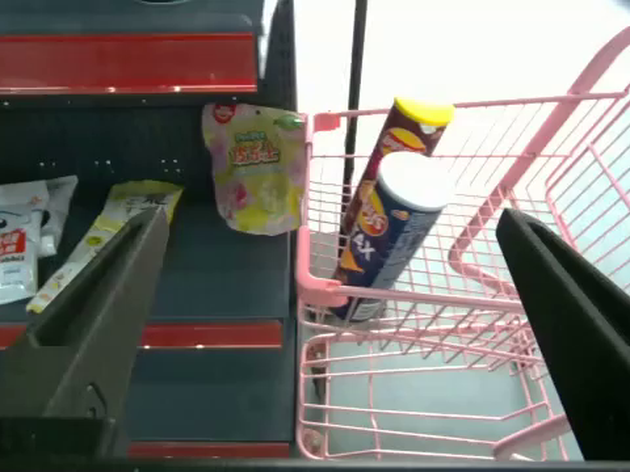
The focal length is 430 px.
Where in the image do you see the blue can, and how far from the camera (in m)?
(389, 243), 0.387 m

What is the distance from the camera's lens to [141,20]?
293 mm

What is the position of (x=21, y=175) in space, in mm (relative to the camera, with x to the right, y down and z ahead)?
(-540, -112, 768)

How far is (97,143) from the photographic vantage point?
0.724 m

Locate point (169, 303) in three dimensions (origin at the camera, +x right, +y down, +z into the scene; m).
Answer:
(-0.215, 0.100, 0.627)

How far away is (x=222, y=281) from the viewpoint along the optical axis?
0.657 metres

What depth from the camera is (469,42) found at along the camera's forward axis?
2.455m

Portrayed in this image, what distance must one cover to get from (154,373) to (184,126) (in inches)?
22.54

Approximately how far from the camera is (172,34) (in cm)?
29.3

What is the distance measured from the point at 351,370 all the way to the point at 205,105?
73.3 centimetres

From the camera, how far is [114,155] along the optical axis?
2.437 ft

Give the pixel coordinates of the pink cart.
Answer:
(509, 106)

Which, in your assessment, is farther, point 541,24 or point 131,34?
point 541,24

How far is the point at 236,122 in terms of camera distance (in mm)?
641

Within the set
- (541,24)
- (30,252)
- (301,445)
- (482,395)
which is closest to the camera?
(30,252)

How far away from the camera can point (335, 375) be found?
3.434 feet

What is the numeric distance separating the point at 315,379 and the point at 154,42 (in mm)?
890

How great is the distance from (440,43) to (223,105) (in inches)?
85.07

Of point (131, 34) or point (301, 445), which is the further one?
point (301, 445)
